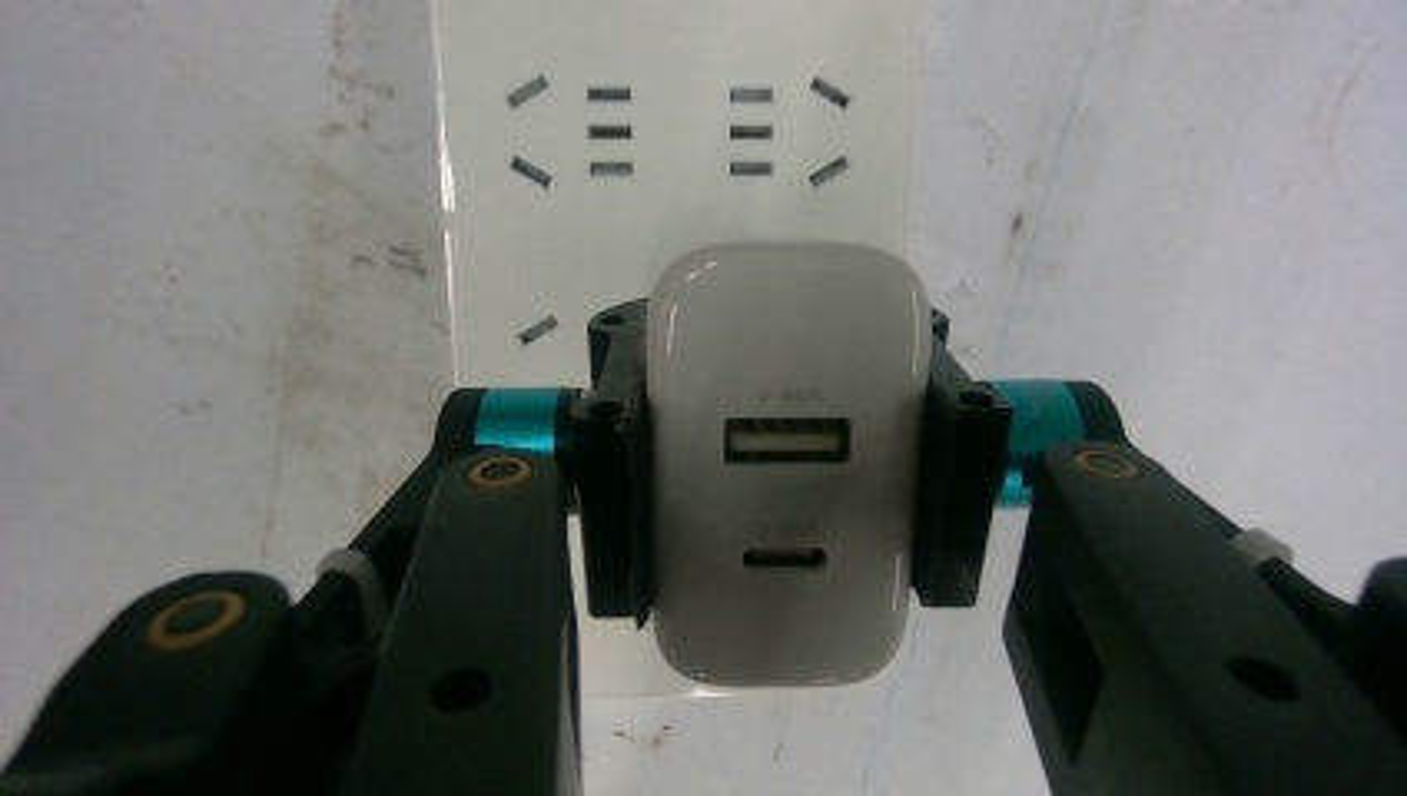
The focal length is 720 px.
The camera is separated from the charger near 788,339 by 78 millimeters.
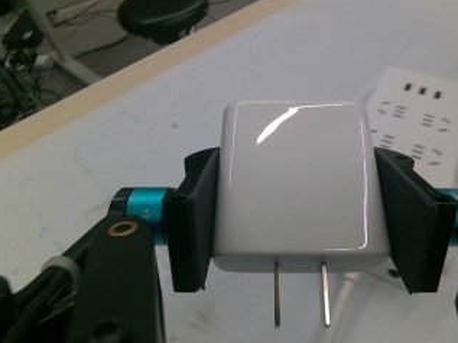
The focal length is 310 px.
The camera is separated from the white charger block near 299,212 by 90 millimeters.
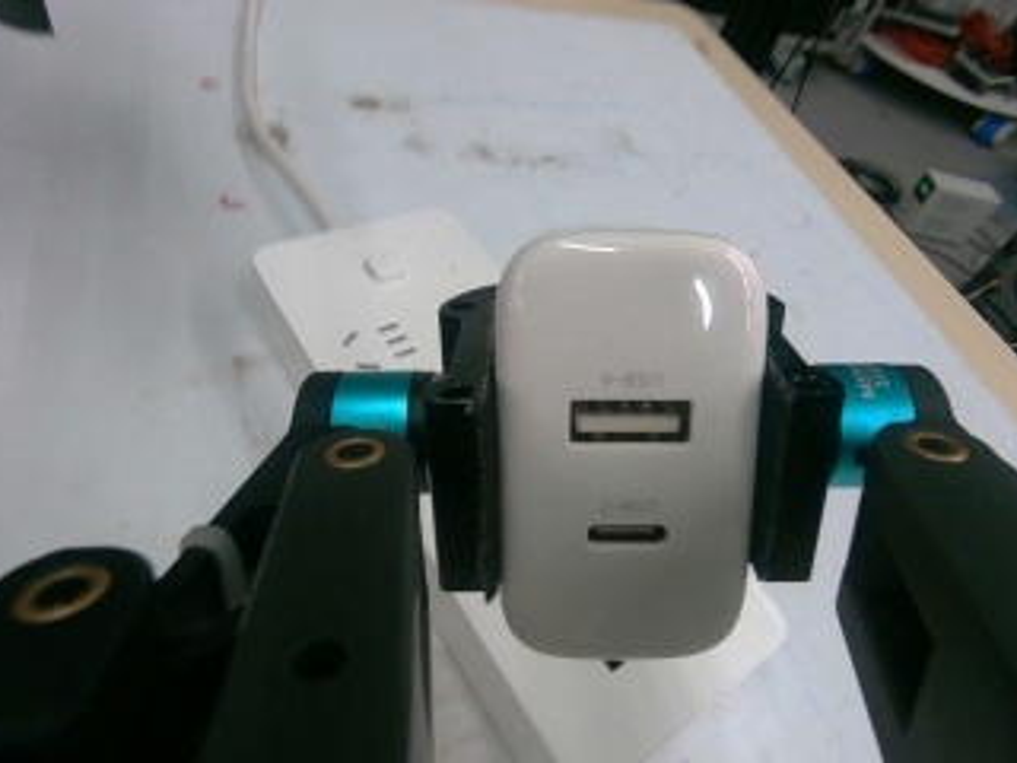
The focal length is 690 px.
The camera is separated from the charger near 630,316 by 80 millimeters.
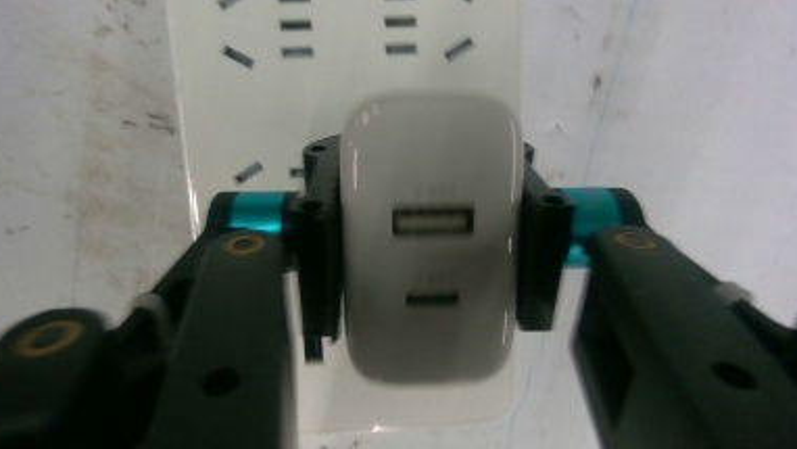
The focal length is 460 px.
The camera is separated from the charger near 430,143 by 63 millimeters.
